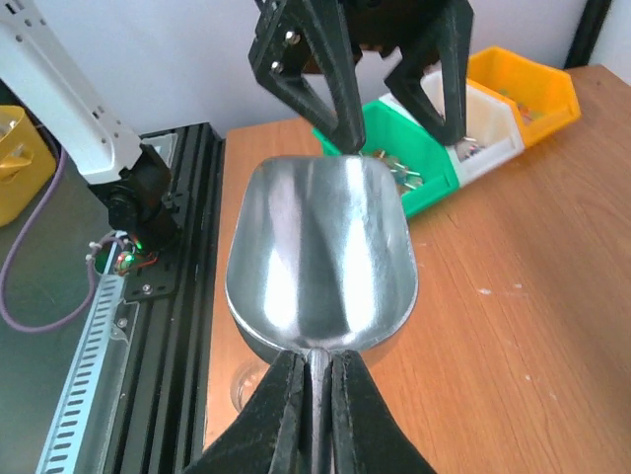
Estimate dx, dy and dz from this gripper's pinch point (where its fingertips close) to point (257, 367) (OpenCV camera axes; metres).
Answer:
(-0.065, 0.109, 0.324)

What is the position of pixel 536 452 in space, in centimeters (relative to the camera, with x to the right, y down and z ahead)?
(19.3, 18.9, 33.4)

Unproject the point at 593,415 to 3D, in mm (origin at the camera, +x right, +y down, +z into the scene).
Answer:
(250, 162, 345)

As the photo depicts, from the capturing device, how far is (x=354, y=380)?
0.08 meters

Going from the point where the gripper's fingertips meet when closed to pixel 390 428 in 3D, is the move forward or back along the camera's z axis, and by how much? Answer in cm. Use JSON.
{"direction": "back", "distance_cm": 3.5}

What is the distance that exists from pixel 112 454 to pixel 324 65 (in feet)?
1.37

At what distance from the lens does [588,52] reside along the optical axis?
28.04 inches

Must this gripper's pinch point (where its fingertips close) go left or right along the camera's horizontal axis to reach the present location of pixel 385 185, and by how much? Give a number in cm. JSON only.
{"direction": "right", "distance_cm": 2.5}

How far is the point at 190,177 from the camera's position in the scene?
25.91 inches

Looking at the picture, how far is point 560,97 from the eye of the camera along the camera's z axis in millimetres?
580

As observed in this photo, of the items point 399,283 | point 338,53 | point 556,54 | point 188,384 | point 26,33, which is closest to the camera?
point 399,283

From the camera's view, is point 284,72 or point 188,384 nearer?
point 284,72

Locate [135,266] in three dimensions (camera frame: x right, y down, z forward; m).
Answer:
(-0.248, 0.041, 0.528)

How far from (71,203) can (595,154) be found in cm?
83.4

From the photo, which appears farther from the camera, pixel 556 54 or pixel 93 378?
pixel 556 54

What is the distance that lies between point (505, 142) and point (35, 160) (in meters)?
0.77

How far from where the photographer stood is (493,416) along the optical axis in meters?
0.36

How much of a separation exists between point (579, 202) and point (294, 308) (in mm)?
530

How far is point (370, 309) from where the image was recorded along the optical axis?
0.11 m

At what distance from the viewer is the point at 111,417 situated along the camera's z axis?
407 mm

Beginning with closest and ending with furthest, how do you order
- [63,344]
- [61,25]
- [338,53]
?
1. [338,53]
2. [63,344]
3. [61,25]

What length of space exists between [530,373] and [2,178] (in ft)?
2.58

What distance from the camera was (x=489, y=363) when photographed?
38.8 centimetres

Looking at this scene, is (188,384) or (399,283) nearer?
(399,283)

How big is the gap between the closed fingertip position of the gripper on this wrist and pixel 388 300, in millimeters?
30

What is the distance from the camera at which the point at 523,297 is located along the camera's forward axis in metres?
0.43

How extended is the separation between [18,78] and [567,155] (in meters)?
0.68
